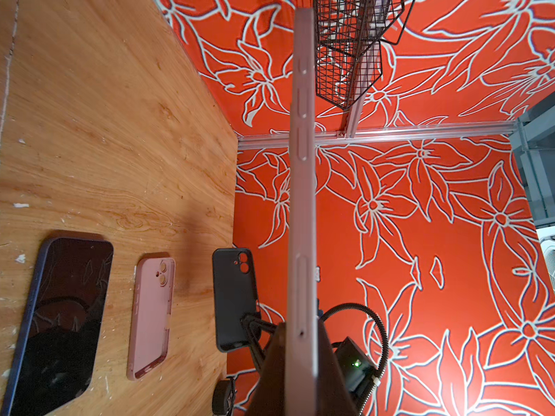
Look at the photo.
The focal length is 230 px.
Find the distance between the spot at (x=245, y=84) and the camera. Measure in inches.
The camera is 24.1 inches from the spot at (x=245, y=84).
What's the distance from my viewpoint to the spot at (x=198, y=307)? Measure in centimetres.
It's about 51.6 centimetres away.
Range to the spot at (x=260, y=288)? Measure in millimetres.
Estimated at 759 millimetres.
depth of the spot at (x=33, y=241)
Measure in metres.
0.228 metres, roughly.
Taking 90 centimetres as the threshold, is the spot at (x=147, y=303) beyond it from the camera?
no
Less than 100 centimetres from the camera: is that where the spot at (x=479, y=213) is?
yes
